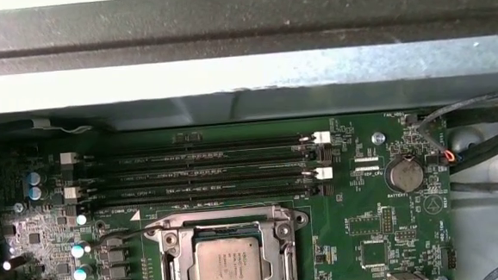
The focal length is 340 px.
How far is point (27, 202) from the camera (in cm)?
21.4
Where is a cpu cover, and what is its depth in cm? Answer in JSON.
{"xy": [171, 258], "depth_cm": 21.2}
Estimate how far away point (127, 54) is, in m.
0.063
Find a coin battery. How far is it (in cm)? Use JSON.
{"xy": [405, 174], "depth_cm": 20.6}
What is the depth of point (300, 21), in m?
0.061
